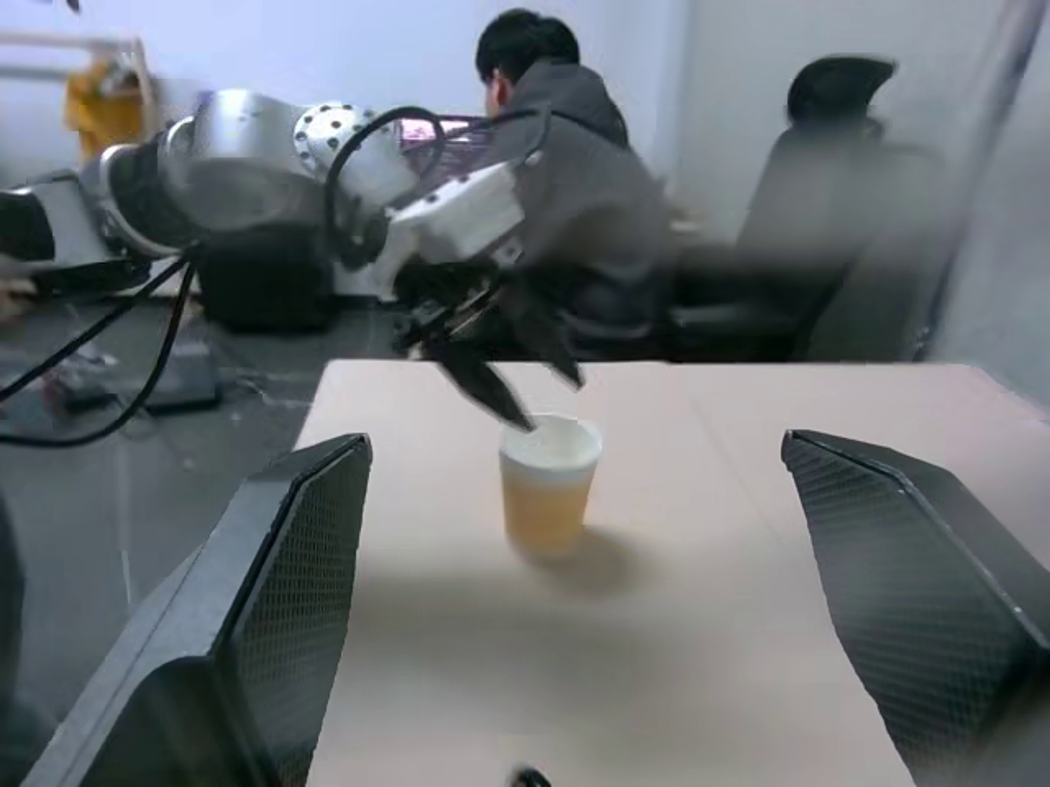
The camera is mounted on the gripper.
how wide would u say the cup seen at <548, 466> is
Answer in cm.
5.9cm.
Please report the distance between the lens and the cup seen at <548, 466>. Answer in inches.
16.7in.
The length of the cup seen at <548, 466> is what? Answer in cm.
10.2cm.
